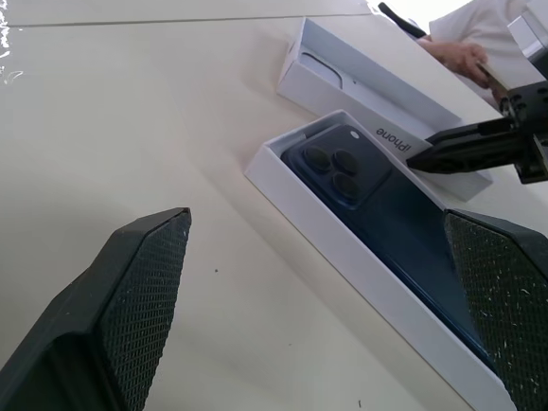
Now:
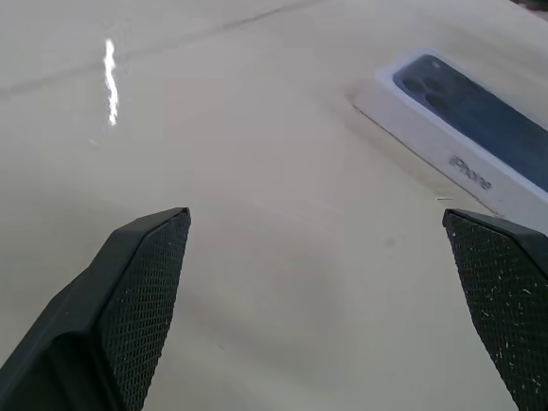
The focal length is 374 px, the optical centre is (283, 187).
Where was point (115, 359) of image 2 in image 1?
on the gripper
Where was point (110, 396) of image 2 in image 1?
on the gripper
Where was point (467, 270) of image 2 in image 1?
on the gripper
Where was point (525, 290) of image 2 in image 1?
on the gripper
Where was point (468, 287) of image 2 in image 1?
on the gripper
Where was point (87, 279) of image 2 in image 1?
on the gripper
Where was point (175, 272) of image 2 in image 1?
on the gripper
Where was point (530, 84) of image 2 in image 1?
hidden
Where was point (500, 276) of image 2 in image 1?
on the gripper
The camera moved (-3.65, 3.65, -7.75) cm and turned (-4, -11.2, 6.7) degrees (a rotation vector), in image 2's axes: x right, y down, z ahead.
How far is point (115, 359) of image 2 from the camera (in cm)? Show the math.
In image 1: it moves with the camera, so can't triangulate
Depth by eye ~ 6.1 cm
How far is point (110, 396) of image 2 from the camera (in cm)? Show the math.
In image 1: it moves with the camera, so can't triangulate
Depth by eye ~ 6.2 cm
